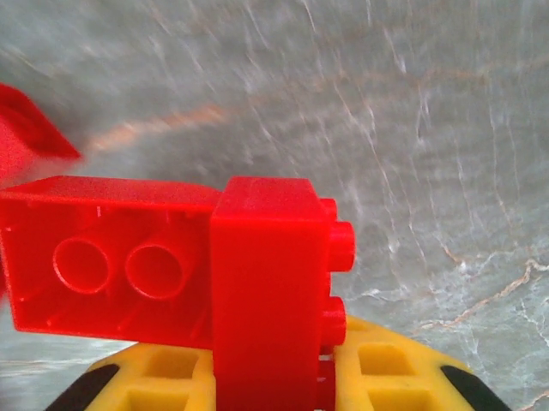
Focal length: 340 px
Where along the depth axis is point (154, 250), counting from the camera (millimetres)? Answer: 66 millimetres from the camera.
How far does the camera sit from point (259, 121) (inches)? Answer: About 5.1 inches.
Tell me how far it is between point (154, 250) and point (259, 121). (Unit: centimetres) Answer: It comes to 7.8 centimetres.
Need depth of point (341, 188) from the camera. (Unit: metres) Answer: Roughly 0.138 metres from the viewpoint.
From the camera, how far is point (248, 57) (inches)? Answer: It's roughly 5.0 inches from the lens.
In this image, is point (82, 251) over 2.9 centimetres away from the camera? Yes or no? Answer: Yes
